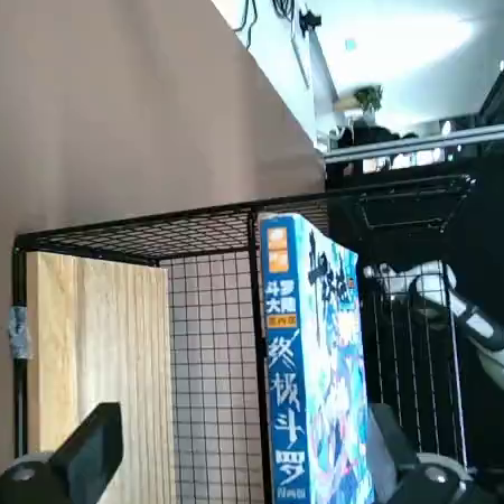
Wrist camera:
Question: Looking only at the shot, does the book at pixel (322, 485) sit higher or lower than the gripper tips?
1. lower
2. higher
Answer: 1. lower

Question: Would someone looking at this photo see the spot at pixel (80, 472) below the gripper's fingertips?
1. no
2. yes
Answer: 2. yes

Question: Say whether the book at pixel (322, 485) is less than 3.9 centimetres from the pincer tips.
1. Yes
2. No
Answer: 2. No

